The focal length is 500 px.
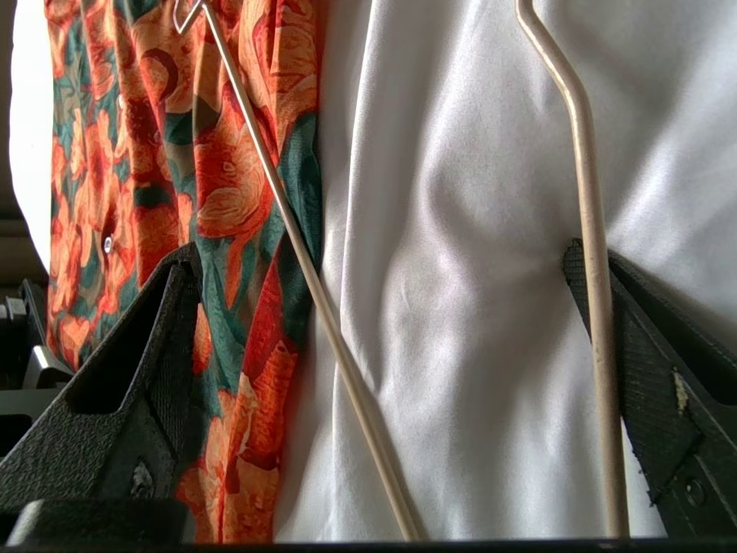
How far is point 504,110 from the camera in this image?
12.0 centimetres

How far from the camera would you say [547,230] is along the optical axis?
0.372ft

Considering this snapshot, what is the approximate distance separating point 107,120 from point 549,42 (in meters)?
0.367

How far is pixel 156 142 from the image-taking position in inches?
11.46

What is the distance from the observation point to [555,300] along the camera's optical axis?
0.113 meters

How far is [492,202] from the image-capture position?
0.402 ft

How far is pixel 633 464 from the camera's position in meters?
0.103

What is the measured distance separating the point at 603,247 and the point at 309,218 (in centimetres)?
9.6

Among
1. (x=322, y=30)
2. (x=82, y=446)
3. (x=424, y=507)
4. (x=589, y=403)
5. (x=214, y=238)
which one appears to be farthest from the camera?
(x=214, y=238)

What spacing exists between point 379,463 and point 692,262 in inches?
3.78

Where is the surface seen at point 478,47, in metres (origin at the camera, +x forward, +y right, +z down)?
(0.124, 0.028, -0.058)

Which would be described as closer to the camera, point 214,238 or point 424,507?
point 424,507

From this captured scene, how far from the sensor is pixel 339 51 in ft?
0.528

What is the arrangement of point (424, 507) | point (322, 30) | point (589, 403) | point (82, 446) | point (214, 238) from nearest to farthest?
point (82, 446), point (589, 403), point (424, 507), point (322, 30), point (214, 238)

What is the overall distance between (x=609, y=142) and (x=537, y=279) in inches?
1.30

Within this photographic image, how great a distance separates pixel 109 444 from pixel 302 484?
0.125 meters

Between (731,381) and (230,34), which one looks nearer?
(731,381)

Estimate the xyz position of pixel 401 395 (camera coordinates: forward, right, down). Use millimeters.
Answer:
(142, 9, 34)

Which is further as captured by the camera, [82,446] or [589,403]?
[589,403]

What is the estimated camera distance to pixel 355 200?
152 mm

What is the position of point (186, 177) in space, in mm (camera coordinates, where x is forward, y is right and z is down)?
(237, -89, -48)

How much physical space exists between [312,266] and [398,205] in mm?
36

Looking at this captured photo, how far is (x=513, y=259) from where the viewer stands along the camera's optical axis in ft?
0.390
